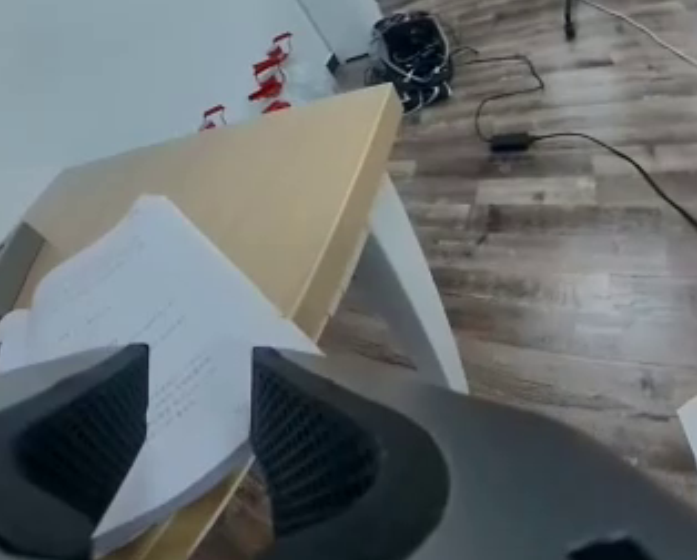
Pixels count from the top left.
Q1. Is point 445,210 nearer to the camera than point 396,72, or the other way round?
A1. point 445,210

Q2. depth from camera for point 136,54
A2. roughly 0.82 m

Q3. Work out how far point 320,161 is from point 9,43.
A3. roughly 1.10 m

